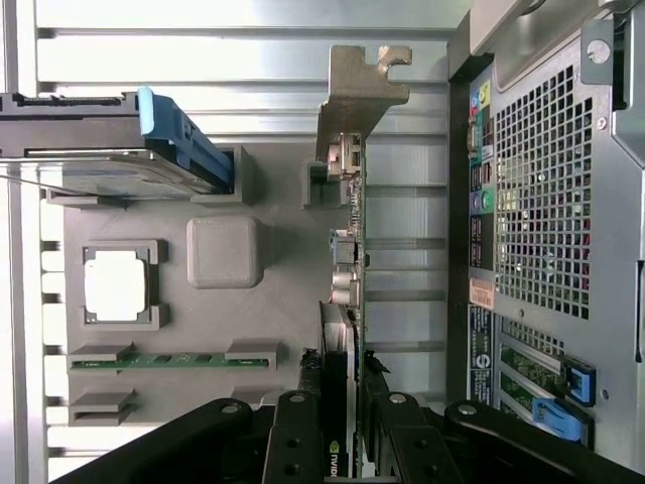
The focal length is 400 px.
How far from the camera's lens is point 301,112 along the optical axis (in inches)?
11.83

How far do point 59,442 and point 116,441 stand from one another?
0.143 ft

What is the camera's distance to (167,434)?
88 millimetres

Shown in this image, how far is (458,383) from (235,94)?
274mm

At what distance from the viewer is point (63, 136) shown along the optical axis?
5.71 inches

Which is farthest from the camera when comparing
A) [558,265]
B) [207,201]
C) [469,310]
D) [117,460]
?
[469,310]

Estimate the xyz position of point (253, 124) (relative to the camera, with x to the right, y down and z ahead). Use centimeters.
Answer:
(-5.2, -9.3, 30.0)

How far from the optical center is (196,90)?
0.980 ft

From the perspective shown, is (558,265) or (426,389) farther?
(426,389)

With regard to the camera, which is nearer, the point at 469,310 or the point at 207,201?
the point at 207,201

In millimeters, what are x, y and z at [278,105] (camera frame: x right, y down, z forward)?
(-33, -107, 300)

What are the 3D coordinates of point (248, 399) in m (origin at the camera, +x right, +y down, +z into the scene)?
(-0.053, 0.111, 0.286)

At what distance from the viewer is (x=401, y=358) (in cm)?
30.8

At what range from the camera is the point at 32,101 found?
14.5 cm

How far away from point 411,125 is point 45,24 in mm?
288

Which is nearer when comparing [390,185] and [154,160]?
[154,160]

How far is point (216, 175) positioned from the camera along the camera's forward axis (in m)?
0.229

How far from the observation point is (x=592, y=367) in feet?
0.528

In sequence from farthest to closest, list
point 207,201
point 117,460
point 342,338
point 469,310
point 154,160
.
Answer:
point 469,310, point 207,201, point 154,160, point 342,338, point 117,460

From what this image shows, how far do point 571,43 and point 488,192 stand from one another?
0.329 feet

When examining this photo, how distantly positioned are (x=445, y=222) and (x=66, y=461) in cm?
35.1

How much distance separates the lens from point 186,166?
7.04 inches

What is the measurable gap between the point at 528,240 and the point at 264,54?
22.7cm
